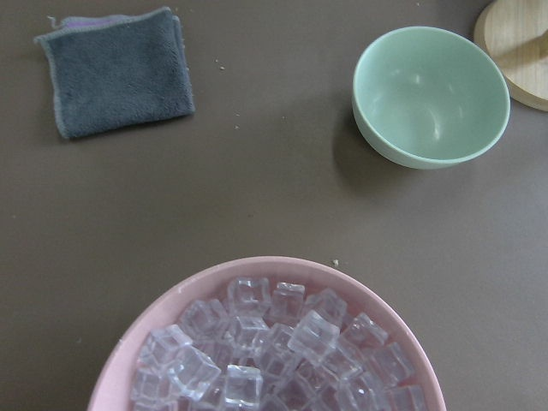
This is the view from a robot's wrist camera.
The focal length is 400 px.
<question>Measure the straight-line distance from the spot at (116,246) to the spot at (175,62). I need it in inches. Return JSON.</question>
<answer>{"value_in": 7.0}</answer>
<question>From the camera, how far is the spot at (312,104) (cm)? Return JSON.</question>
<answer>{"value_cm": 38.9}</answer>
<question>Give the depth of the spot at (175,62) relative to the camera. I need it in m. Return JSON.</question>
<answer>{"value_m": 0.375}</answer>
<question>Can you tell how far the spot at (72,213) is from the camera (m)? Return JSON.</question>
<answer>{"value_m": 0.344}</answer>
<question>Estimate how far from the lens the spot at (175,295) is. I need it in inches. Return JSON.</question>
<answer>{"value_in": 9.6}</answer>
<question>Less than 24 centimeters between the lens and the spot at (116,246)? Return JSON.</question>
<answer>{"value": false}</answer>
